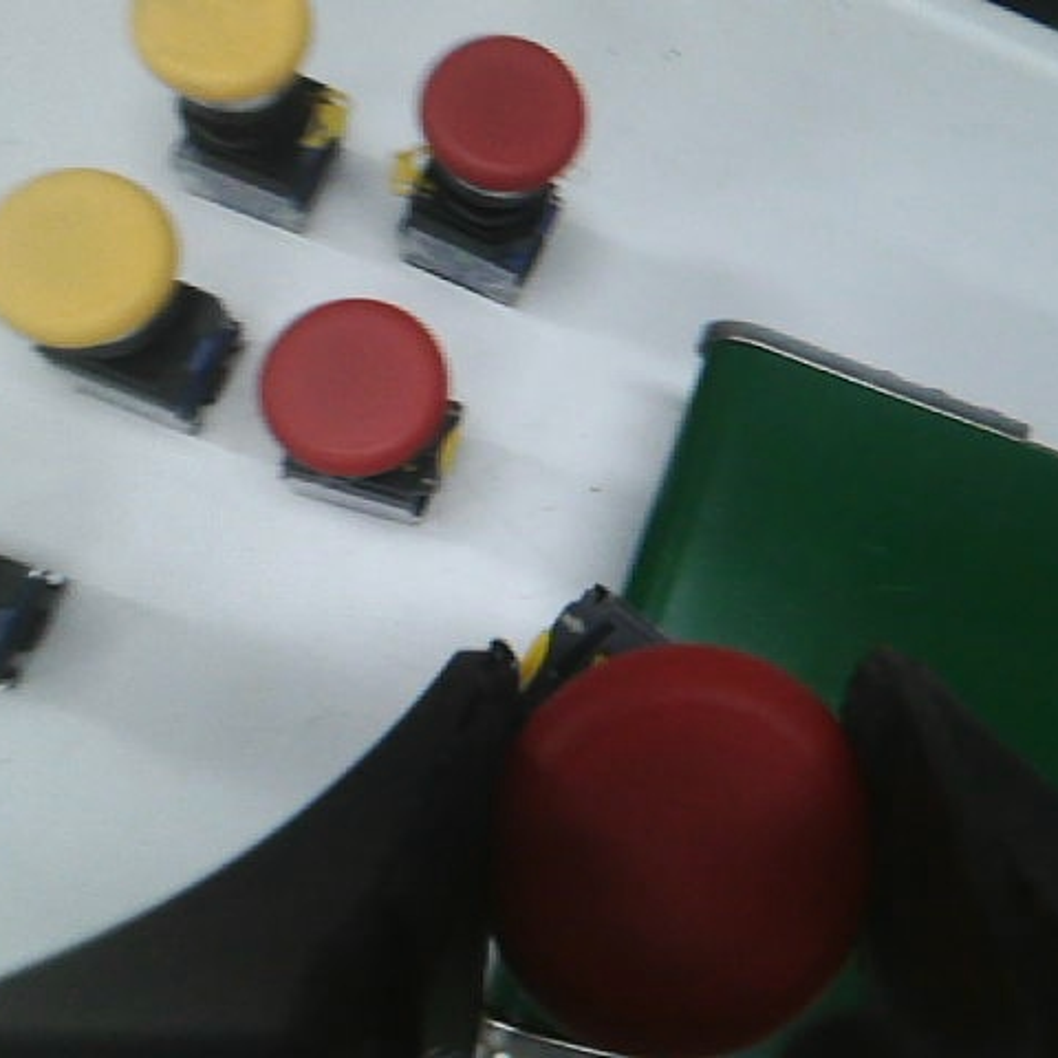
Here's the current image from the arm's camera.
- Tell me how far into the scene the yellow button at pixel (80, 241) sits, measured from the camera.
- About 22.3cm.
- Tell me how far into the scene the red button at pixel (355, 373) sits, measured from the camera.
- About 23.0cm.
- Quick check: width of the red button at pixel (355, 373)?
- About 3.7cm.
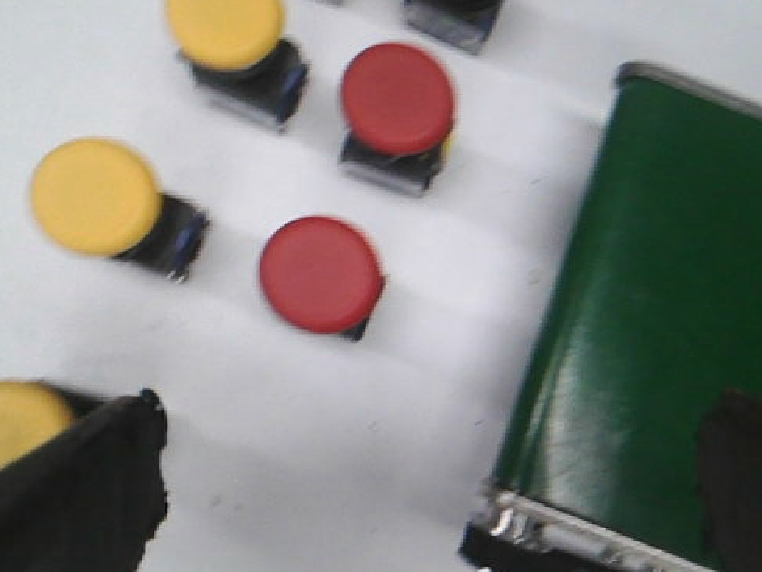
- Tell me how far into the scene the yellow button at pixel (225, 10) sits, measured from the camera.
- About 24.7cm.
- Tell me how far into the scene the red button at pixel (398, 95) sits, measured from the camera.
- About 24.9cm.
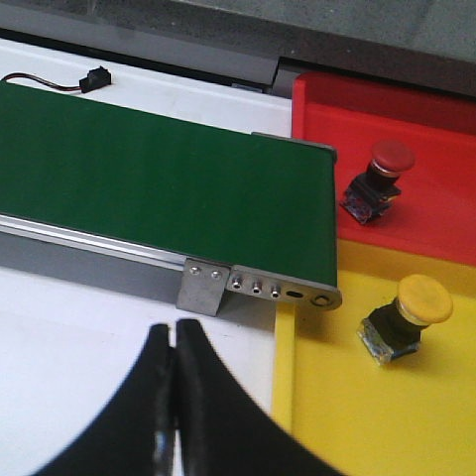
- Tell me how far into the scene the red tray at pixel (438, 218) sits, measured from the camera.
- About 48.6cm.
- Tell me how far into the scene the yellow tray at pixel (413, 416) sits, measured from the camera.
- About 35.7cm.
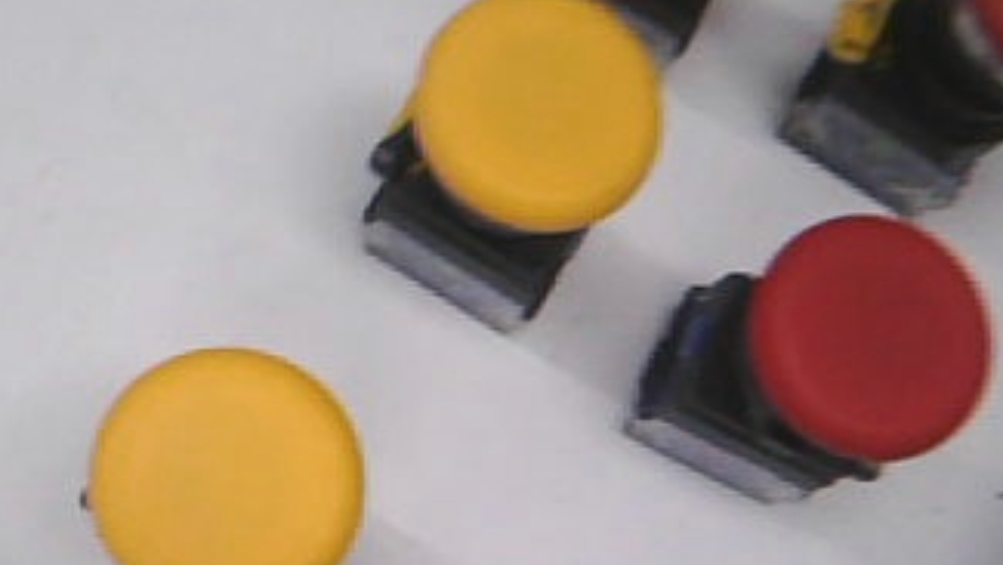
- Tell me how far into the scene the red button at pixel (868, 319) sits, measured from the camera.
- About 23.3cm.
- Tell me how far into the scene the yellow button at pixel (223, 495) sits, measured from the camera.
- About 20.9cm.
